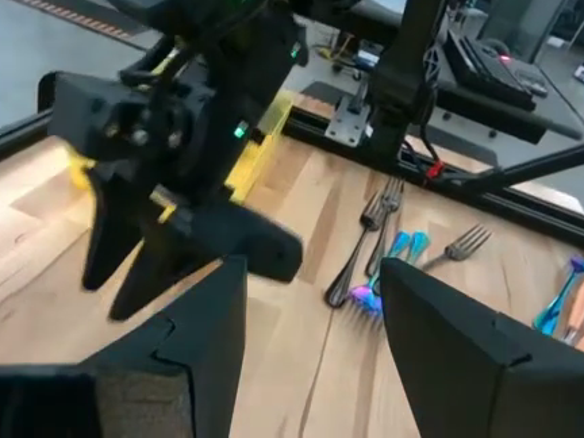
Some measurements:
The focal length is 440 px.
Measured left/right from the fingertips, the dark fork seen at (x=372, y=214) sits 10.7 centimetres right.
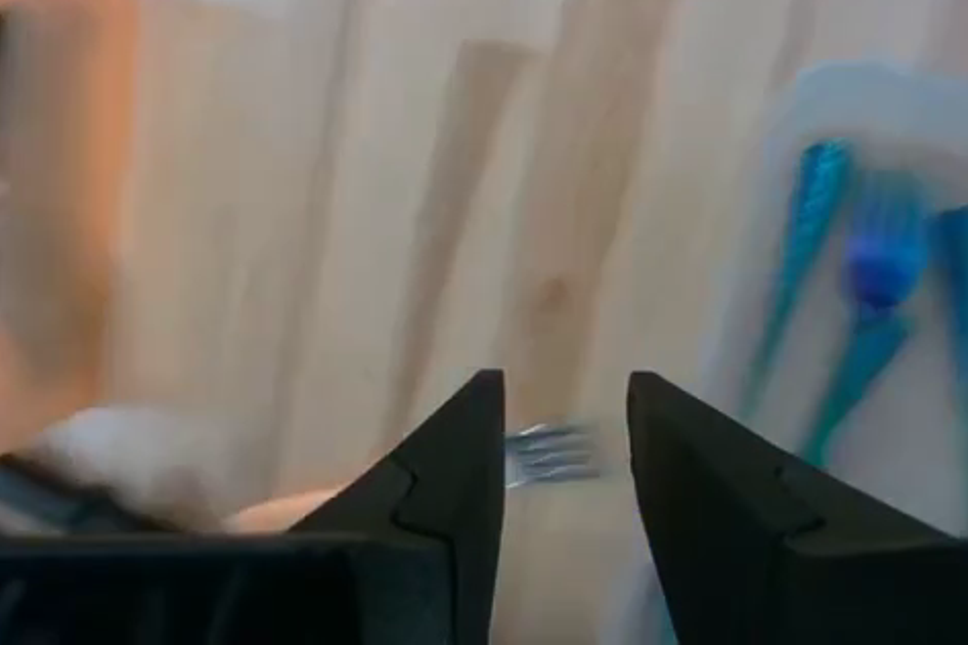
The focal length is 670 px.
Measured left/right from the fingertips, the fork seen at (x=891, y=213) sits 13.1 centimetres right.
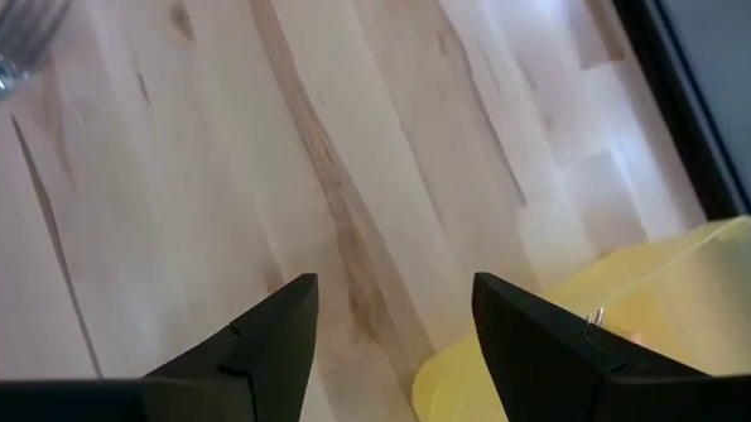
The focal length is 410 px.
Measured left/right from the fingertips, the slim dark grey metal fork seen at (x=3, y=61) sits 17.7 centimetres left.
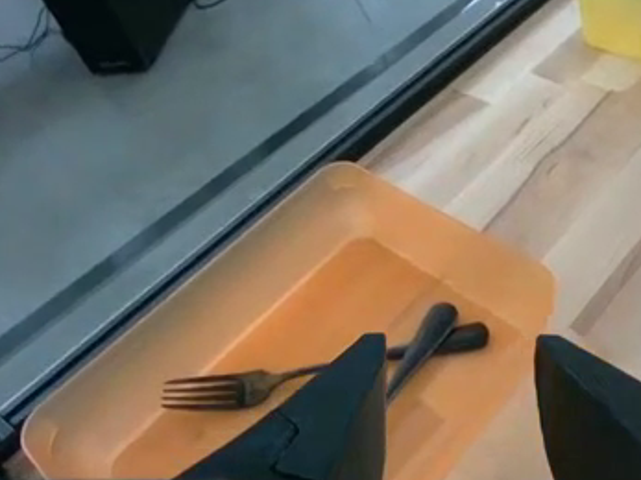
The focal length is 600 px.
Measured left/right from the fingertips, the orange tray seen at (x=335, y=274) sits 6.5 centimetres left.
